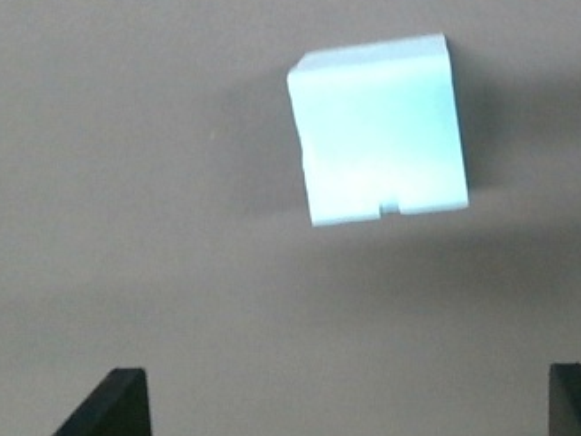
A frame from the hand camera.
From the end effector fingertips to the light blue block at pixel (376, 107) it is 12 cm.
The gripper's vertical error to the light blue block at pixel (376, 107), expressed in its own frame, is 7 cm up.
